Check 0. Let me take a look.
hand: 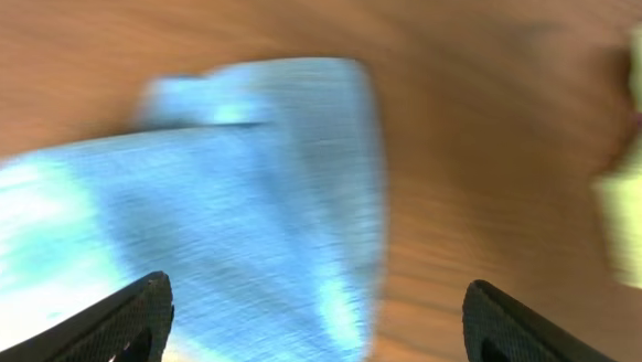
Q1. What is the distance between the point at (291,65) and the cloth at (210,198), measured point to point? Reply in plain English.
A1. roughly 0.099 m

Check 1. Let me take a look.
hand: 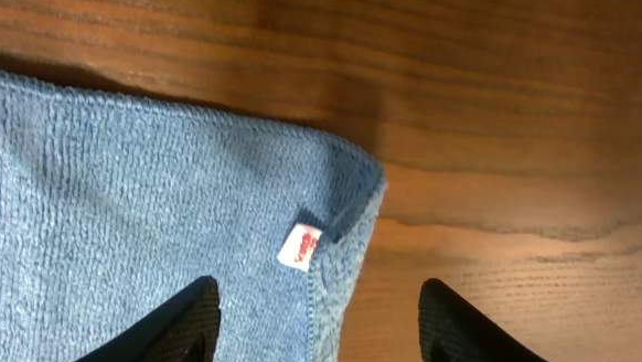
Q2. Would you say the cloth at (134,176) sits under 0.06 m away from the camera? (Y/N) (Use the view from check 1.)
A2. N.

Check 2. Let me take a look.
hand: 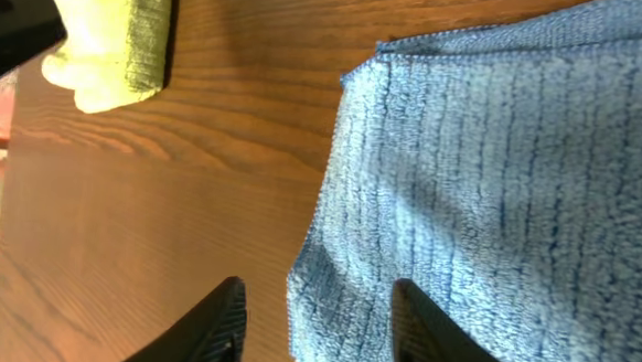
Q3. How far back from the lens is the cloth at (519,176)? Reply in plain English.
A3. Somewhere near 0.127 m.

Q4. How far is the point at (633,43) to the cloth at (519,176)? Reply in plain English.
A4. Straight line: 0.052 m.

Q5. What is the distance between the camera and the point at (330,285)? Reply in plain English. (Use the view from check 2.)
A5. About 0.158 m from the camera.

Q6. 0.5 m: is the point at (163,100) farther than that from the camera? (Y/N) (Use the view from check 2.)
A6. N.

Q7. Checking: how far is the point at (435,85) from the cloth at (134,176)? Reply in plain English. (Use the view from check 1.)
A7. That's roughly 0.114 m.

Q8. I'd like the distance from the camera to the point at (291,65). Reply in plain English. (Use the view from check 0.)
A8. Its depth is about 0.232 m.

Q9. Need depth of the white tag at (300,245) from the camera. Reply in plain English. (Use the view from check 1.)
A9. About 0.145 m.

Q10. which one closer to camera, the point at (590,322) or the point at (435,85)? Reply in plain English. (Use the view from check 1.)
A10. It looks like the point at (435,85) is nearer.

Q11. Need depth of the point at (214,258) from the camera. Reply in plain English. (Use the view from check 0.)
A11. I'd estimate 0.215 m.

